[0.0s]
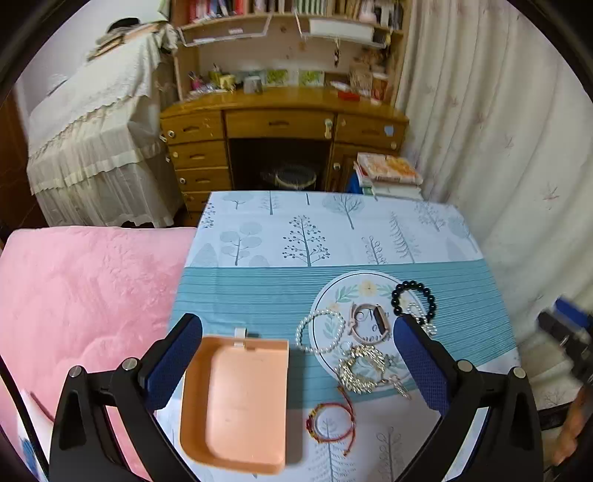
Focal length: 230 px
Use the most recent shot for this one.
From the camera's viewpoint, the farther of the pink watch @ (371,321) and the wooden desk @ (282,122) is the wooden desk.
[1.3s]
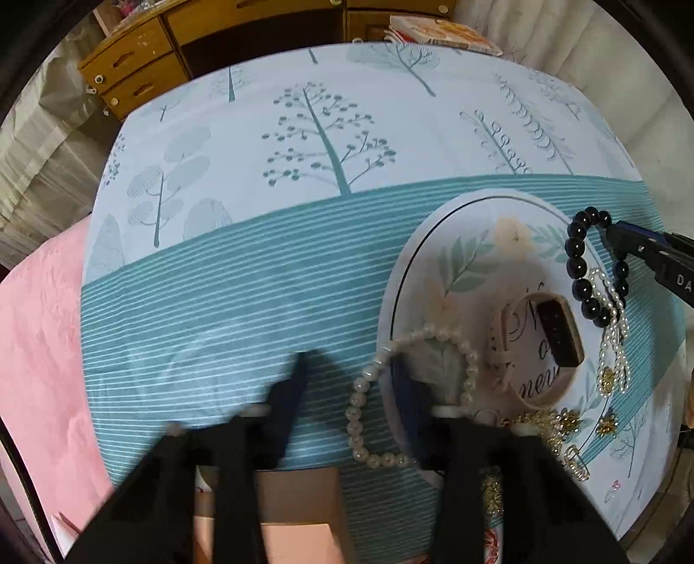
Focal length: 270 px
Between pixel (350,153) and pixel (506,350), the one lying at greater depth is pixel (350,153).
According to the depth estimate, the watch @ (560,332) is 114 mm from the camera.
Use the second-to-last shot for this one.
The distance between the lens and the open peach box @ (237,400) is 251 mm.
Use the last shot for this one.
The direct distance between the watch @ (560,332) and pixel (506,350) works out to 38 mm.
